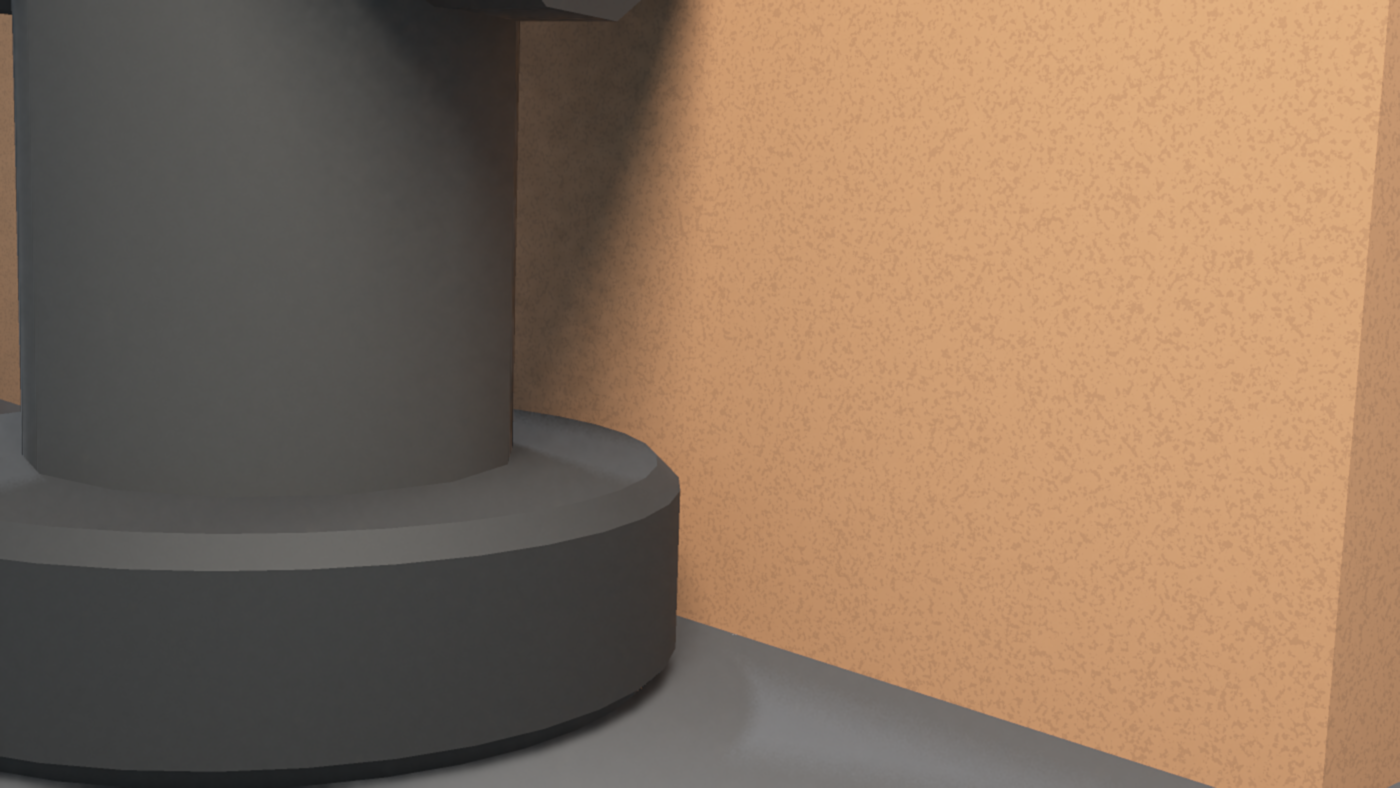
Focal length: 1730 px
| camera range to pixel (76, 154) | 0.25 m |
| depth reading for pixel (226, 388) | 0.25 m |
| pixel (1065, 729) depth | 0.26 m |
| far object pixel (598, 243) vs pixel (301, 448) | pixel (598, 243) |
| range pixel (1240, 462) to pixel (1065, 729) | 0.05 m |
